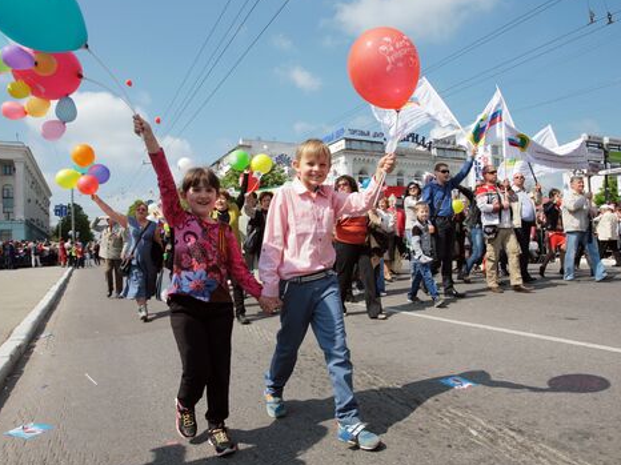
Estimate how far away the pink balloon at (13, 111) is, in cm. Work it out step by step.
Edge pixels: (0, 111), (26, 111)
Physical size ≈ 24.6 cm
Apparent size = 26 - 0 = 26 px
Focal length ≈ 500 px
Distance from the camera = focal length * physical size / apparent size = 500 * 24.6 / 26 = 473.1 cm
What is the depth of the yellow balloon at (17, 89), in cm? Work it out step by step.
Edge pixels: (6, 89), (30, 89)
Physical size ≈ 20.7 cm
Apparent size = 30 - 6 = 24 px
Distance from the camera = focal length * physical size / apparent size = 500 * 20.7 / 24 = 431.2 cm
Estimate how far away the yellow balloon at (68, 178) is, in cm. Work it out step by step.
Edge pixels: (55, 175), (81, 175)
Physical size ≈ 29.0 cm
Apparent size = 81 - 55 = 26 px
Distance from the camera = focal length * physical size / apparent size = 500 * 29.0 / 26 = 557.7 cm
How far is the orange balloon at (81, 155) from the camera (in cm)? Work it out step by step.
Edge pixels: (70, 155), (95, 155)
Physical size ≈ 26.6 cm
Apparent size = 95 - 70 = 25 px
Distance from the camera = focal length * physical size / apparent size = 500 * 26.6 / 25 = 532.0 cm
